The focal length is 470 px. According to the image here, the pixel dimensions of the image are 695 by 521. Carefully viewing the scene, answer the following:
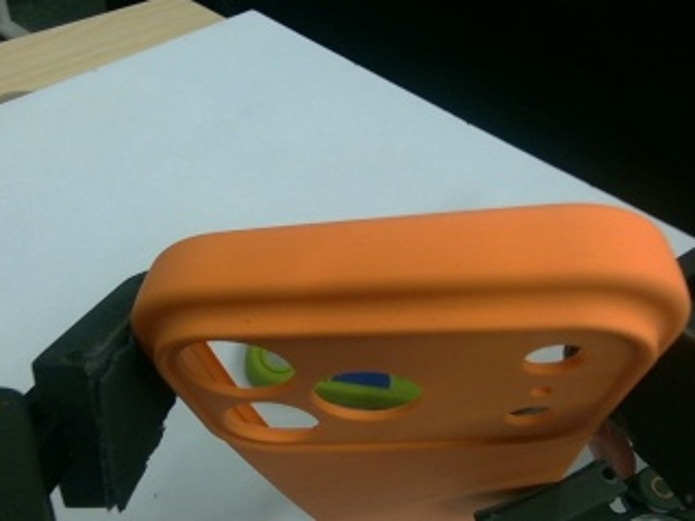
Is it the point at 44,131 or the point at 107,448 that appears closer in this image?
the point at 107,448

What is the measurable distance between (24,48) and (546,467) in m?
0.473

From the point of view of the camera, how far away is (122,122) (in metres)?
0.322

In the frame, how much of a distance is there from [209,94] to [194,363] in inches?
13.34

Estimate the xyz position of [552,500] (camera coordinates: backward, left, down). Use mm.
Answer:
(-113, -49, 58)

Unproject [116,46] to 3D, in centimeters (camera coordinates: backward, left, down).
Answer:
(-41.7, 20.8, -19.2)

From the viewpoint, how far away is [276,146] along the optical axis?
0.347 m

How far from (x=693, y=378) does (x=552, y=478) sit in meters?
0.056

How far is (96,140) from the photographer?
0.999 ft

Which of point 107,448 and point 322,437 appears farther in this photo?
point 322,437

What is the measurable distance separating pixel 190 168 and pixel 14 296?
0.426 ft

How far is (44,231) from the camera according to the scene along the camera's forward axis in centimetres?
25.1

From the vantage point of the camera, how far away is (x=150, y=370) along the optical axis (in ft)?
0.254

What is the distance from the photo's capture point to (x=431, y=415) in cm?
8.0

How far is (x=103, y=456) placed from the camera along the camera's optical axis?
6.7 centimetres

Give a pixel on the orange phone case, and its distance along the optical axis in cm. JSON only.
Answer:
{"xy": [422, 326], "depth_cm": 5.8}

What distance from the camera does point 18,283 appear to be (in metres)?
0.228
